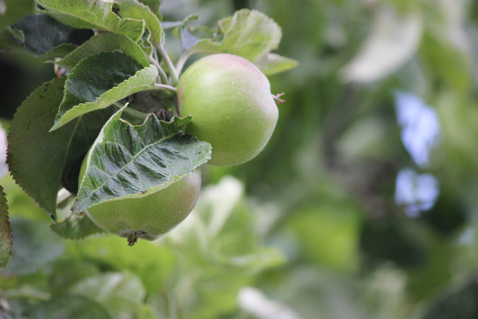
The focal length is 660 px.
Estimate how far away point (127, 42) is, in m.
0.33
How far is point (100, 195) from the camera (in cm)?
28.1
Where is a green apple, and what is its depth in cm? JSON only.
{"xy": [147, 209], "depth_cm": 31.2}
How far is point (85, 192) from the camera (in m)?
0.28
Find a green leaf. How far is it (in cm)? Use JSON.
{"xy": [45, 146], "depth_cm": 34.7}
